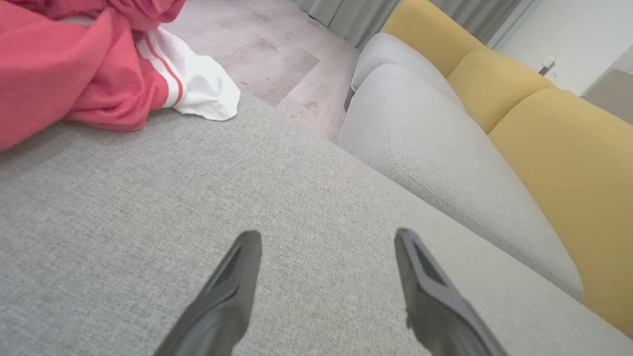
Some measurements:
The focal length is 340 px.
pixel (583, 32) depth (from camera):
196.8 centimeters
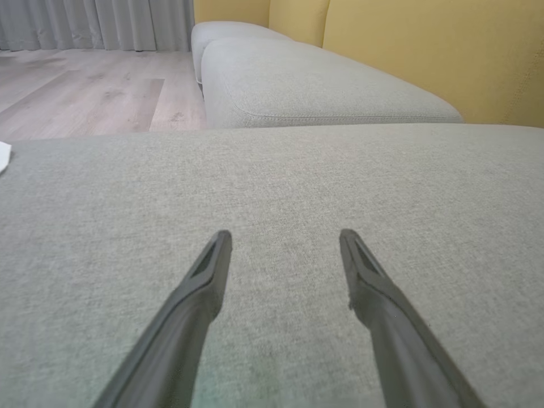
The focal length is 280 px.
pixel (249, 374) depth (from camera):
10.3 centimeters
